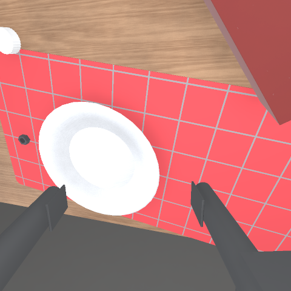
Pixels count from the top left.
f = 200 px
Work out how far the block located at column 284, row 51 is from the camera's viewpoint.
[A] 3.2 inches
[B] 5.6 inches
[B] 5.6 inches
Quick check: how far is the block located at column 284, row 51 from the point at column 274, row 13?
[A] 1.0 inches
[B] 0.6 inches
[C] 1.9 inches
[A] 1.0 inches
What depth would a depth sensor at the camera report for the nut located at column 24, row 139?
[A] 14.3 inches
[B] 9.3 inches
[A] 14.3 inches
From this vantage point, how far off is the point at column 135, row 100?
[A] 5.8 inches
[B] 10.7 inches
[B] 10.7 inches
